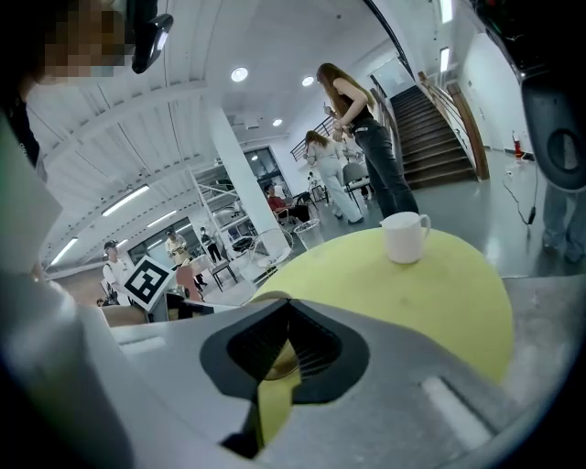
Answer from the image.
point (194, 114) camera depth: 5 feet
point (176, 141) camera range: 6 feet
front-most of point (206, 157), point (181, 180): point (206, 157)
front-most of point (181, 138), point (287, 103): point (181, 138)
